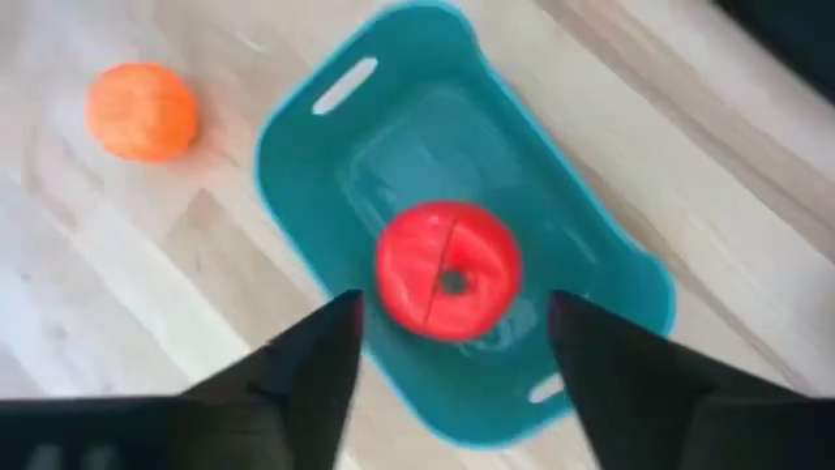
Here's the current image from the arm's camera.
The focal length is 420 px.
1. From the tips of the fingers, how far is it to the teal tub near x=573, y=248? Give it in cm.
10.3
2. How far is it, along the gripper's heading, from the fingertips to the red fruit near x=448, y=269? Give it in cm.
4.3
